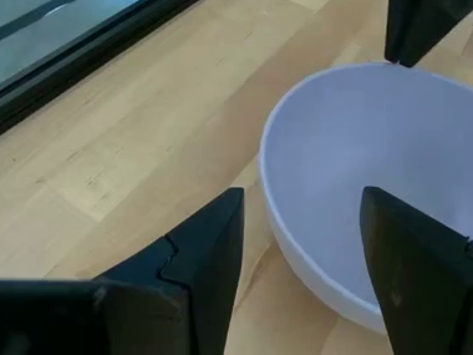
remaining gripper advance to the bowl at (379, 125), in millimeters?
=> 163mm along the approach axis.
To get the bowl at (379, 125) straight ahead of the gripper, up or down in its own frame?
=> You'd move down.
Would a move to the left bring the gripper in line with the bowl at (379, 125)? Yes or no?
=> No
